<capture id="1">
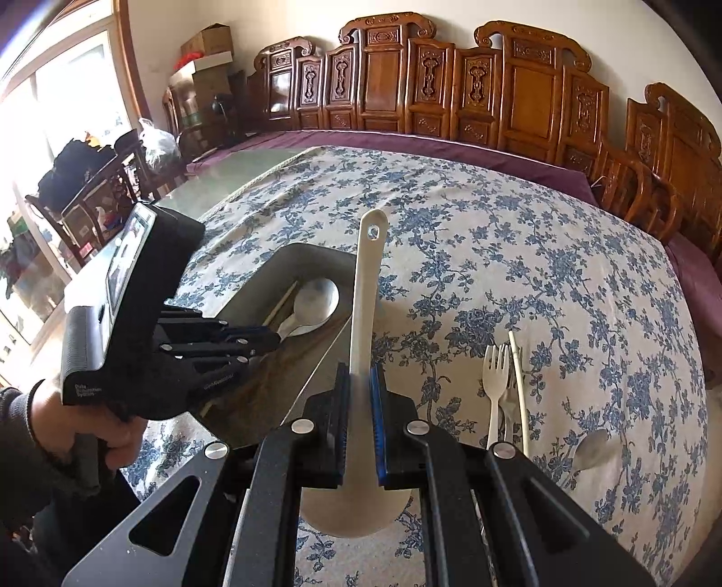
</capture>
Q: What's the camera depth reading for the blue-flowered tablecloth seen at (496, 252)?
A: approximately 34.1 cm
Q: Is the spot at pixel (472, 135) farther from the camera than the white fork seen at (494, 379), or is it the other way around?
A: the spot at pixel (472, 135)
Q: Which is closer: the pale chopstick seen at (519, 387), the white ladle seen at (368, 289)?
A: the white ladle
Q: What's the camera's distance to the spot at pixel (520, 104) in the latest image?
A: approximately 78.1 cm
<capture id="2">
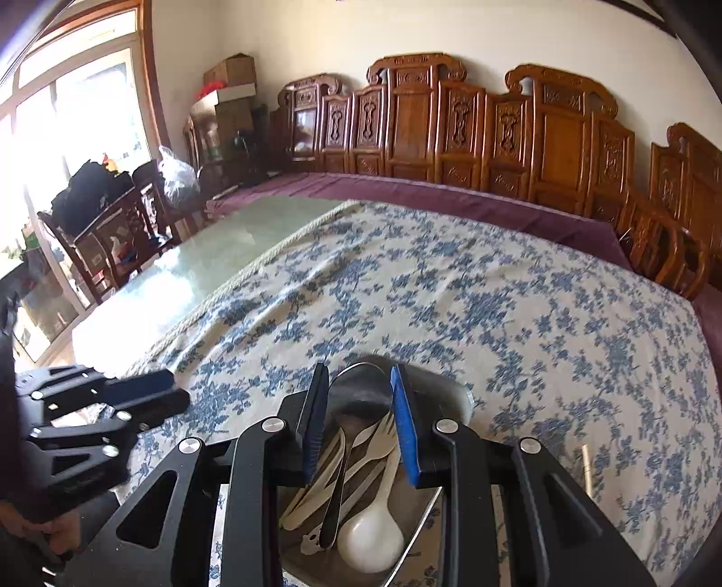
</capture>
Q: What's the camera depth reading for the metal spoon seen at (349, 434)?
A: approximately 24.5 cm
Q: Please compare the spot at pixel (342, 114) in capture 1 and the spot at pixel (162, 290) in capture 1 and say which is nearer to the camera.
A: the spot at pixel (162, 290) in capture 1
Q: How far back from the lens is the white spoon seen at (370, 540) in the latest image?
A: approximately 15.4 cm
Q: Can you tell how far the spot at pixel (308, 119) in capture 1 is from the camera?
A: approximately 134.3 cm
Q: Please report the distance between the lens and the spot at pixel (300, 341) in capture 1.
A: approximately 27.9 cm
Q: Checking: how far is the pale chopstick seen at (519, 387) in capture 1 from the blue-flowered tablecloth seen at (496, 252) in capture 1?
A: approximately 20.5 cm
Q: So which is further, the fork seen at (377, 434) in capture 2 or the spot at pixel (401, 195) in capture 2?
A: the spot at pixel (401, 195) in capture 2
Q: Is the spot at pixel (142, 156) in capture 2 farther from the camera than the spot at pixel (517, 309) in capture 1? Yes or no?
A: yes
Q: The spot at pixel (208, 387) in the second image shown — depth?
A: approximately 31.3 cm
